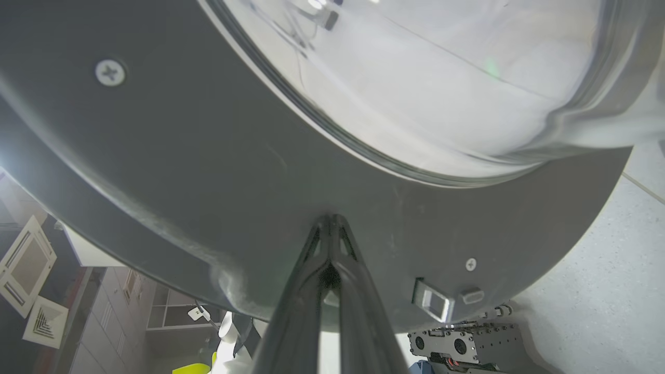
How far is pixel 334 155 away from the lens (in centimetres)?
12.6

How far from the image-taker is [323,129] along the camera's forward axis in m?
0.122

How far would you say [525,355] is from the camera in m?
0.434

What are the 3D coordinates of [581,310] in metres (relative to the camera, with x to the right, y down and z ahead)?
(0.395, 0.197, 0.382)

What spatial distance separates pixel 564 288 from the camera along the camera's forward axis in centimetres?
40.9

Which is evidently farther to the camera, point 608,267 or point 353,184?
point 608,267

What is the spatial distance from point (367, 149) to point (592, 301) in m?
0.496

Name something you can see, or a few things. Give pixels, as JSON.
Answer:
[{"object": "door latch", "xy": [433, 303]}]

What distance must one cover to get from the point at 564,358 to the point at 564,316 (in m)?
0.065

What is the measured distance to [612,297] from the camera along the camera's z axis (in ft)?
1.162

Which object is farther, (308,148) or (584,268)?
(584,268)

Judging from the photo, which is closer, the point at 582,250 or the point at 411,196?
the point at 411,196

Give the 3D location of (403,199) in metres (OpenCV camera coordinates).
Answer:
(0.040, 0.008, 0.141)

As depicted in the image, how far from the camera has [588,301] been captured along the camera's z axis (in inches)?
14.82

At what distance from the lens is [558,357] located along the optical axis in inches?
15.33

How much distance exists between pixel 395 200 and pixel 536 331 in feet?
1.623

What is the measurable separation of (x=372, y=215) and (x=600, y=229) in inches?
19.02

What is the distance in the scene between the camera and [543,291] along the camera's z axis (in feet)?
1.420
